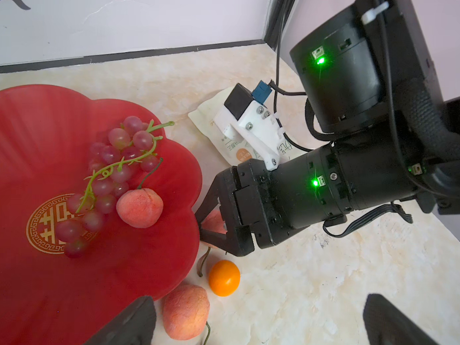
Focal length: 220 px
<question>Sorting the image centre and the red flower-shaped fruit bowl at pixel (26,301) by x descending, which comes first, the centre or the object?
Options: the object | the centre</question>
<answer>the centre</answer>
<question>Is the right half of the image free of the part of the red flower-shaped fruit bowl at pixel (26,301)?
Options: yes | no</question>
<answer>yes</answer>
